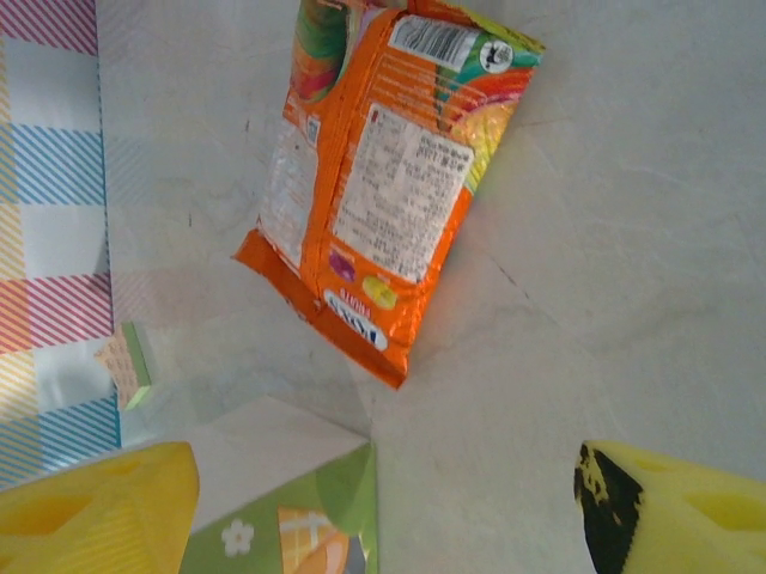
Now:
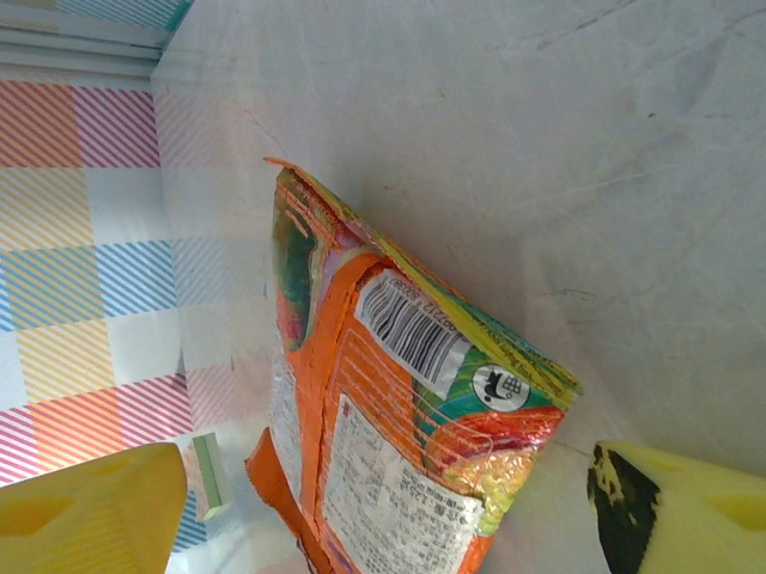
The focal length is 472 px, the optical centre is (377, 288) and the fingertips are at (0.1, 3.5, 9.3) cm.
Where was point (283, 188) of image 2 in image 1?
out of view
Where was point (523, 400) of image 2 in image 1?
[509, 63]
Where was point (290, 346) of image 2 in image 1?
[317, 97]
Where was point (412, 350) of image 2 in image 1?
[437, 47]
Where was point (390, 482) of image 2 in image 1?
[408, 155]
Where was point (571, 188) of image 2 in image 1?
out of view
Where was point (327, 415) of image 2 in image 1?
[352, 133]
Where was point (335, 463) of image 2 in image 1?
[356, 170]
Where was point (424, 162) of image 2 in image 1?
out of view
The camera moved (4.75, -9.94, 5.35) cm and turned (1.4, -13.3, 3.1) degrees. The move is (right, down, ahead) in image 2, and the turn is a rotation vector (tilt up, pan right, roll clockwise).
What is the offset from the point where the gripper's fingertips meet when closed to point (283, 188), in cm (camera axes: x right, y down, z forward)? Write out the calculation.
Match in image 1: out of view, so can't triangulate
Depth ≈ 16.5 cm
Right of the camera = (x − centre x) × depth ÷ focal length = (283 − 377) × 16.5 ÷ 472 = -3.3 cm
Down from the camera = (y − centre y) × depth ÷ focal length = (188 − 288) × 16.5 ÷ 472 = -3.5 cm
Offset = (right, down, depth) − fingertips = (-3.3, -3.5, 16.5) − (0.1, 3.5, 9.3) = (-3.4, -7.0, 7.2) cm
Is that point where the fingertips would close? no
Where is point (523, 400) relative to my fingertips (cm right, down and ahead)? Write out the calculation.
Match in image 1: (509, 63)
Lens distortion: small
Without the rotation = (509, 63) rotated by (-1.4, 13.3, -3.1) degrees = (621, 46)
Parallax in y = 46 − 400 = -354 px
Pixels from centre = 46 − 288 = -242 px
Depth = (focal length × move down − pixels from centre × move ahead) ÷ parallax = (472 × (-9.94) − (-242) × 5.35) ÷ (-354) = (-4691.68 − (-1294.7)) ÷ (-354) = -3396.98 ÷ (-354) = 9.6 cm
Right of the camera = (x − centre x) × depth ÷ focal length = (523 − 377) × 9.6 ÷ 472 = 3.0 cm
Down from the camera = (y − centre y) × depth ÷ focal length = (400 − 288) × 9.6 ÷ 472 = 2.3 cm
Offset = (right, down, depth) − fingertips = (3.0, 2.3, 9.6) − (0.1, 3.5, 9.3) = (2.9, -1.2, 0.3) cm
Is that point where the fingertips would close? maybe
